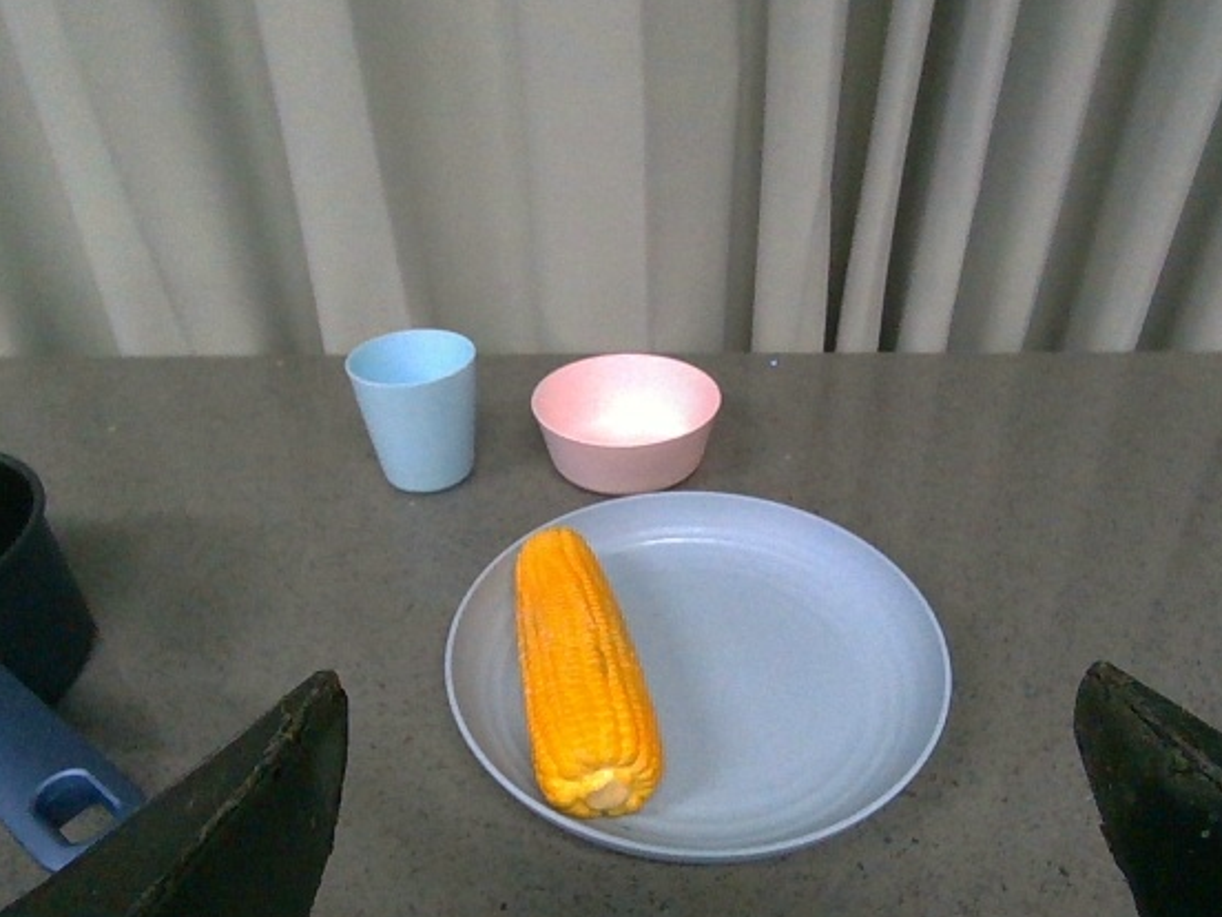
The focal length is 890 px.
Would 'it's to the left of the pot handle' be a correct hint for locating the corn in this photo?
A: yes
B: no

B: no

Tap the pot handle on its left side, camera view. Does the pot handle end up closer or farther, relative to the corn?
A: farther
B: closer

B: closer

